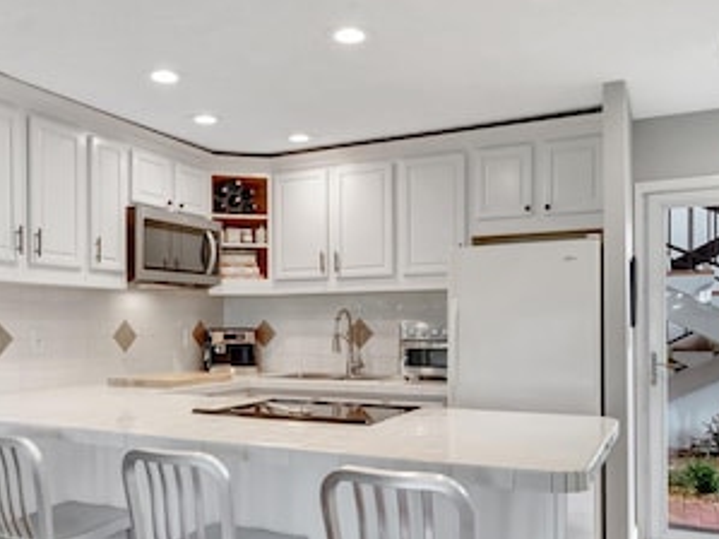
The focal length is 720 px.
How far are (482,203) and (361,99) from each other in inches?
36.6

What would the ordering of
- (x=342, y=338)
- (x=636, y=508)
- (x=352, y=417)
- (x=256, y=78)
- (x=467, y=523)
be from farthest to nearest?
(x=342, y=338)
(x=636, y=508)
(x=256, y=78)
(x=352, y=417)
(x=467, y=523)

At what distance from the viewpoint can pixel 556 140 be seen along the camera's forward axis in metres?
3.88

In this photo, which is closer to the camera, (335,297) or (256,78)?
(256,78)

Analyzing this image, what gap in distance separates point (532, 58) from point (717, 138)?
1.37 meters

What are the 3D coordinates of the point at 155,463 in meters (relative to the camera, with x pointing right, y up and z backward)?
(-0.53, -0.51, -1.81)

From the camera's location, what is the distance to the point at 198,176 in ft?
14.6

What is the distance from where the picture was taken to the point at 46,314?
3.68 meters

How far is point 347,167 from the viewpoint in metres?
4.43

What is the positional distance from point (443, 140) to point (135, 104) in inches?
66.3

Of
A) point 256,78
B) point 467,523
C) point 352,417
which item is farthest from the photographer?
point 256,78

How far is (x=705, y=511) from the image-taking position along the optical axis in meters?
4.33

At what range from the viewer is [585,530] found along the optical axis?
2268 mm

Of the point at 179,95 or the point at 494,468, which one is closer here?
the point at 494,468

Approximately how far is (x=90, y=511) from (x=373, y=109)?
7.74 feet

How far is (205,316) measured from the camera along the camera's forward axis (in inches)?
194

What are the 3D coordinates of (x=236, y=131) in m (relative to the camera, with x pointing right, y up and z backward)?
(-0.70, 0.76, -4.08)

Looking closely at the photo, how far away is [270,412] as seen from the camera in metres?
2.63

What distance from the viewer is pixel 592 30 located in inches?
111

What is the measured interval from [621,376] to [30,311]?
2912 millimetres

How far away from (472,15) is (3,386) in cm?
268

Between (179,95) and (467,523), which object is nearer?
(467,523)

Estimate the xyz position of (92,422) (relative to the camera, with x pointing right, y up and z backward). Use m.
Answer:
(-0.89, -0.51, -2.30)
